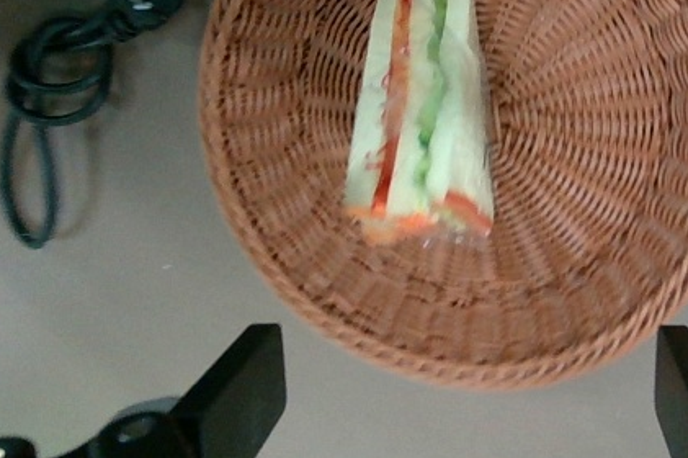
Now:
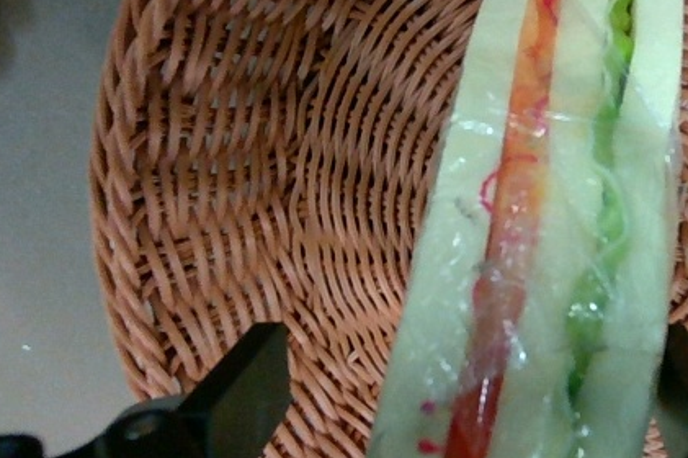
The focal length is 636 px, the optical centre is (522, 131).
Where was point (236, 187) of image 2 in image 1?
[273, 130]
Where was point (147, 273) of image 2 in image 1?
[236, 179]
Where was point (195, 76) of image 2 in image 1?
[243, 71]
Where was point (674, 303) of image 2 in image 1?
[511, 145]
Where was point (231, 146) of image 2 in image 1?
[267, 108]
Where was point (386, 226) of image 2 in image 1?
hidden
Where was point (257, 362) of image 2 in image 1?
on the gripper
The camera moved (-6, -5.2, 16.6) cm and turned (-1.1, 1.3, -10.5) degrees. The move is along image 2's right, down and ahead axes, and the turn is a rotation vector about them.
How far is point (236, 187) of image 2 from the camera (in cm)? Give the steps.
In image 1: (273, 130)
Lens distortion: small
With the camera's turn undone = (273, 130) rotated by (1.1, -1.3, 10.5) degrees = (262, 71)
Shift in y = 71 - 187 = -116 px
Pixels from centre = 71 - 131 = -60 px
Depth = (focal length * move down - pixels from centre * move ahead) / shift = (636 * (-5.2) - (-60) * 16.6) / (-116) = (-3307.2 - (-996)) / (-116) = -2311.2 / (-116) = 19.9 cm
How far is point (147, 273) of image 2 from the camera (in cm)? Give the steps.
In image 1: (236, 179)
Lens distortion: small
With the camera's turn undone = (236, 179) rotated by (1.1, -1.3, 10.5) degrees = (216, 112)
Shift in y = 112 - 273 = -161 px
Pixels from centre = 112 - 131 = -19 px
Depth = (focal length * move down - pixels from centre * move ahead) / shift = (636 * (-5.2) - (-19) * 16.6) / (-161) = (-3307.2 - (-315.4)) / (-161) = -2991.8 / (-161) = 18.6 cm
